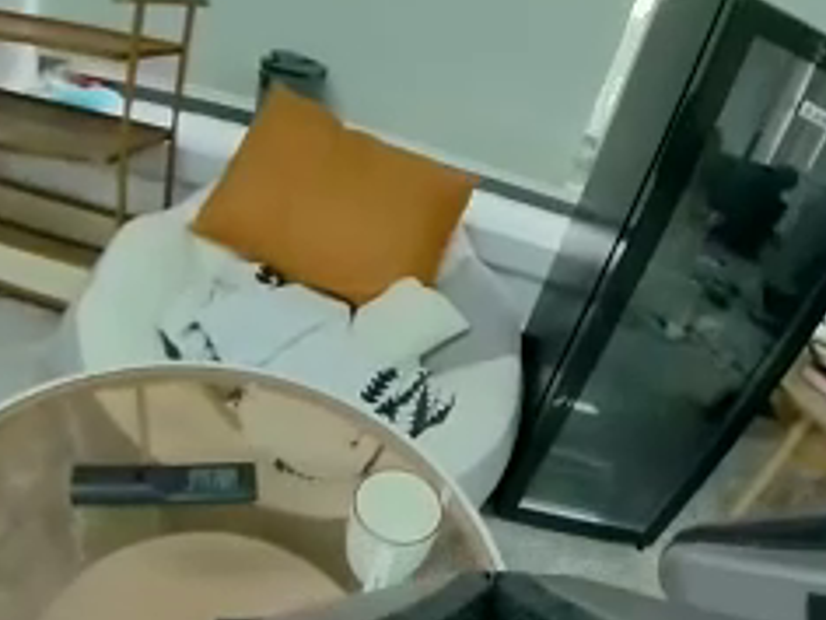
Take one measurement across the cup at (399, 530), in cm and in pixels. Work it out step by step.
Physical span ~ 6.9 cm
Edges: (348, 530), (435, 530)
Span in the image = 435 - 348 = 87 px
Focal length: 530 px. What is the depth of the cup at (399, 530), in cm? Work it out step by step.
Depth = focal length * physical span / span in the image = 530 * 6.9 / 87 = 42.0 cm
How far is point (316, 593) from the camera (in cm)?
63.0
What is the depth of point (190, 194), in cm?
126.6
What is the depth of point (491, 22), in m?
1.26
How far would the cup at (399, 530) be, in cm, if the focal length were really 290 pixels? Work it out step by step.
Depth = focal length * physical span / span in the image = 290 * 6.9 / 87 = 23.0 cm
